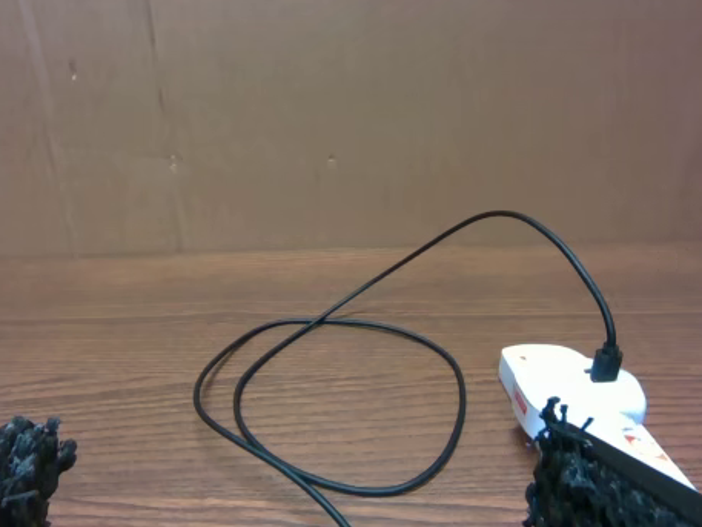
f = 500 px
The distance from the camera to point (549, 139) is 0.598 m.
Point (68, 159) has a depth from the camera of 0.576 m.
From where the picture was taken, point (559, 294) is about 0.530 m away.
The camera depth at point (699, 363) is 0.428 m.
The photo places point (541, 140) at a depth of 0.598 m.
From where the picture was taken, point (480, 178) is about 0.614 m away.
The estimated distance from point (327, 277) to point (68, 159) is 0.349 m.
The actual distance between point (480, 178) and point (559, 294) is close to 0.167 m.
